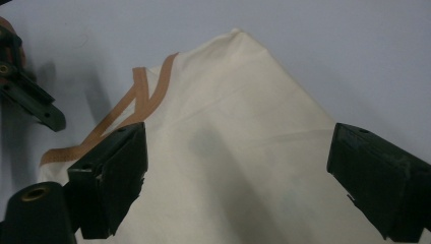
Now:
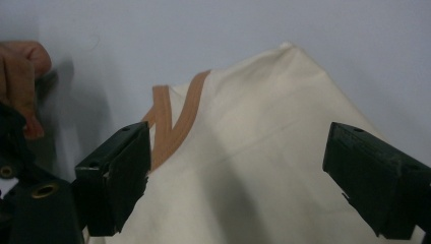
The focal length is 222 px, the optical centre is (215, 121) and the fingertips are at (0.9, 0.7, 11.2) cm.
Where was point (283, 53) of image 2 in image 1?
[234, 36]
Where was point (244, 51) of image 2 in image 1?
[204, 36]
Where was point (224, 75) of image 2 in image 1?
[188, 55]
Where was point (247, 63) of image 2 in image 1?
[207, 45]
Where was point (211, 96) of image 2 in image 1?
[179, 72]
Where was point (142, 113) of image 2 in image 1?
[125, 90]
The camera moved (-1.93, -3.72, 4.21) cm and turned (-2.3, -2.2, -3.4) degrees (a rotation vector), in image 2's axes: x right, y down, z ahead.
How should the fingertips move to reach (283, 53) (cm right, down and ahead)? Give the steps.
Same point in image 1: (234, 36)
Lens distortion: small
Without the rotation = (234, 36) rotated by (2.3, 2.2, 3.4) degrees = (248, 27)
Shift in x = 248 - 283 = -35 px
Pixels from centre = 248 - 215 = 33 px
Depth = (focal length * move right - pixels from centre * move ahead) / shift = (222 * (-1.93) - 33 * 4.21) / (-35) = (-428.46 - 138.93) / (-35) = -567.39 / (-35) = 16.2 cm
Right of the camera = (x - centre x) * depth / focal length = (283 - 215) * 16.2 / 222 = 5.0 cm
Down from the camera = (y - centre y) * depth / focal length = (53 - 121) * 16.2 / 222 = -5.0 cm
From the fingertips = (right, down, depth) - fingertips = (5.0, -5.0, 16.2) - (0.9, 0.7, 11.2) = (4.1, -5.7, 5.0) cm
Between the fingers? no
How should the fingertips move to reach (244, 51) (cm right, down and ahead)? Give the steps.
Same point in image 1: (204, 36)
Lens distortion: small
Without the rotation = (204, 36) rotated by (2.3, 2.2, 3.4) degrees = (218, 25)
Shift in x = 218 - 244 = -26 px
Pixels from centre = 218 - 215 = 3 px
Depth = (focal length * move right - pixels from centre * move ahead) / shift = (222 * (-1.93) - 3 * 4.21) / (-26) = (-428.46 - 12.63) / (-26) = -441.09 / (-26) = 17.0 cm
Right of the camera = (x - centre x) * depth / focal length = (244 - 215) * 17.0 / 222 = 2.2 cm
Down from the camera = (y - centre y) * depth / focal length = (51 - 121) * 17.0 / 222 = -5.4 cm
From the fingertips = (right, down, depth) - fingertips = (2.2, -5.4, 17.0) - (0.9, 0.7, 11.2) = (1.3, -6.1, 5.8) cm
Between the fingers? no
